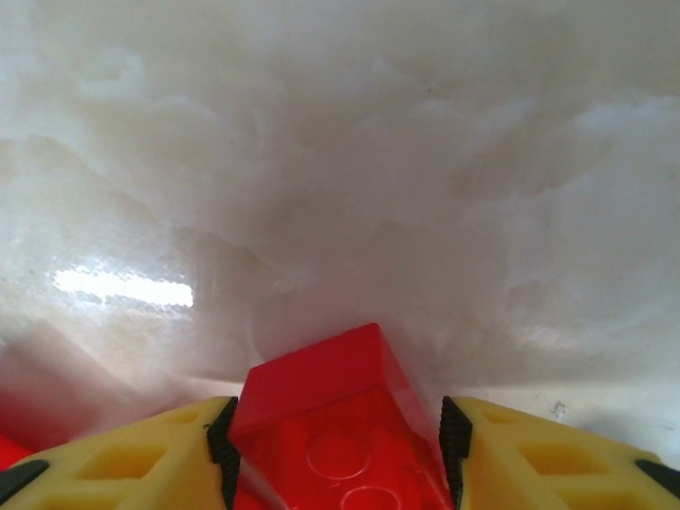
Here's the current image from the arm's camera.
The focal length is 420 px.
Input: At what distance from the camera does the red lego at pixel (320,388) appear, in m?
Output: The camera is 0.078 meters from the red lego at pixel (320,388).
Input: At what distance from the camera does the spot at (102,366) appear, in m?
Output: The camera is 0.101 meters from the spot at (102,366).
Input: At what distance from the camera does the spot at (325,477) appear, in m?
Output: The camera is 0.082 meters from the spot at (325,477).
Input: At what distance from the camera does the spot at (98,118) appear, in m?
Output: The camera is 0.077 meters from the spot at (98,118).
